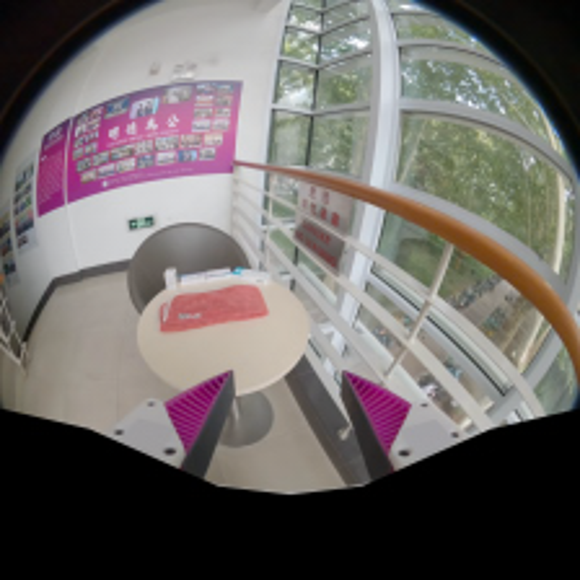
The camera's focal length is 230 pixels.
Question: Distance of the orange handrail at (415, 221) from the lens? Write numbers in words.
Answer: forty-six centimetres

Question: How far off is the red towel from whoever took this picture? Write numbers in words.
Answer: seventy-one centimetres

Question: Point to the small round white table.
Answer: (247, 356)

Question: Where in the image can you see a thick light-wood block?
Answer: not found

